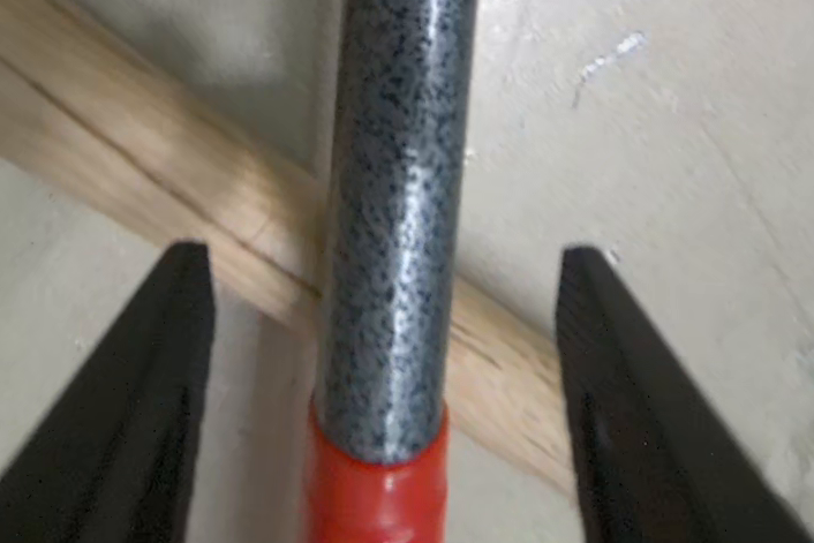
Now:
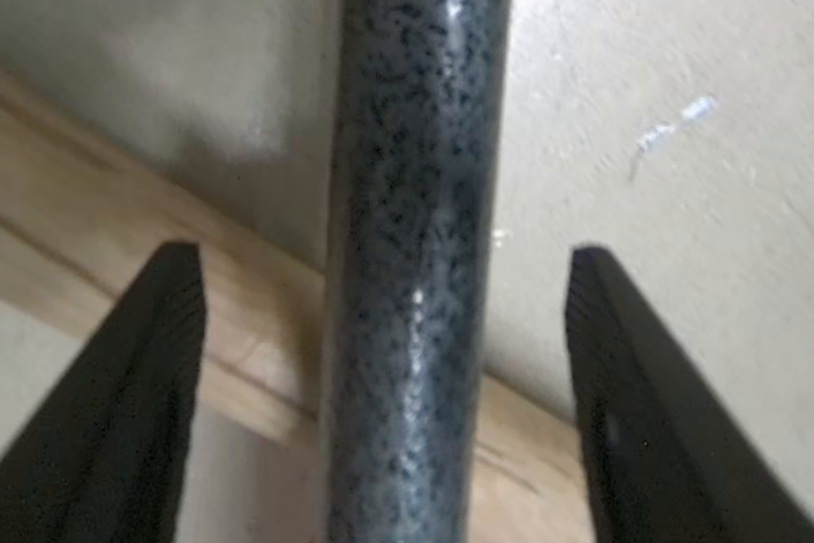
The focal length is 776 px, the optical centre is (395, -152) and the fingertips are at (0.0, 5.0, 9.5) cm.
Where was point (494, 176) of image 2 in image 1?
[466, 109]
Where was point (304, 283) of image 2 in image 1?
[307, 182]
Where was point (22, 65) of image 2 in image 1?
out of view
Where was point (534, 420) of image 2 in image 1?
[497, 312]
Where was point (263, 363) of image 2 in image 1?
[272, 241]
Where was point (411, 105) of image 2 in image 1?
[403, 58]
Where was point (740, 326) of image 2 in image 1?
[666, 239]
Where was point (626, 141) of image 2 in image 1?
[571, 71]
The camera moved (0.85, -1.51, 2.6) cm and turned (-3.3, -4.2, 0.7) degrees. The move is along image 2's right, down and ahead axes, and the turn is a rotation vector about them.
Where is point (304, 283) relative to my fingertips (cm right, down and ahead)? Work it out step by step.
Same point in image 1: (307, 182)
Lens distortion: small
Corrected for the turn = (307, 182) rotated by (3.3, 4.2, -0.7) degrees = (369, 129)
Parallax in y = 129 − 283 = -154 px
Pixels from centre = 129 − (-152) = 281 px
Depth = (focal length × move down − pixels from centre × move ahead) ÷ parallax = (776 × (-1.51) − 281 × 2.6) ÷ (-154) = (-1171.76 − 730.6) ÷ (-154) = -1902.36 ÷ (-154) = 12.4 cm
Right of the camera ≈ -1.4 cm
Down from the camera ≈ 6.6 cm
From the fingertips = (right, down, depth) − fingertips = (-1.4, 6.6, 12.4) − (0.0, 5.0, 9.5) = (-1.4, 1.6, 2.9) cm
Between the fingers? no
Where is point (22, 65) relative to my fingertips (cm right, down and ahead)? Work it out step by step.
Same point in image 1: out of view, so can't triangulate
Estimated depth ≈ 12.2 cm
Right of the camera ≈ -5.9 cm
Down from the camera ≈ 3.2 cm
From the fingertips = (right, down, depth) − fingertips = (-5.9, 3.2, 12.2) − (0.0, 5.0, 9.5) = (-5.9, -1.8, 2.7) cm
Between the fingers? no
